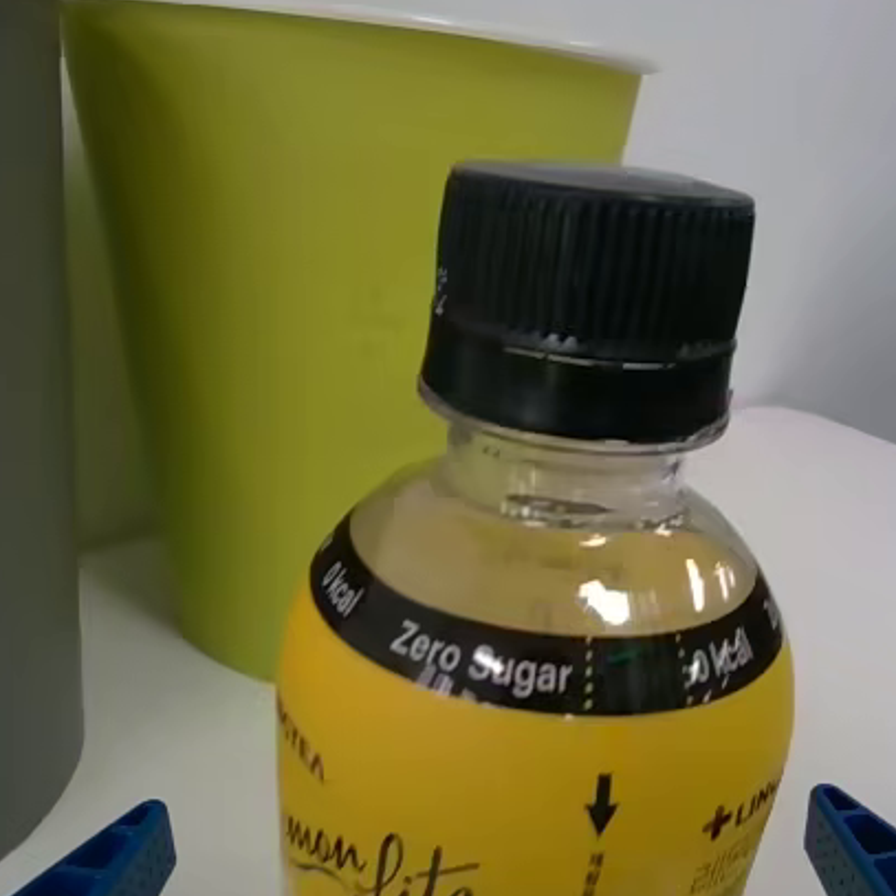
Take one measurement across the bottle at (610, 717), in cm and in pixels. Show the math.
Physical size ≈ 5.7 cm
Endpoints: (278, 717), (791, 717)
Size in pixels = 791 − 278 = 513 px
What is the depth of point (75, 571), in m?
0.272
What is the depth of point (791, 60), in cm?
58.1
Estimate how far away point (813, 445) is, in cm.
66.8
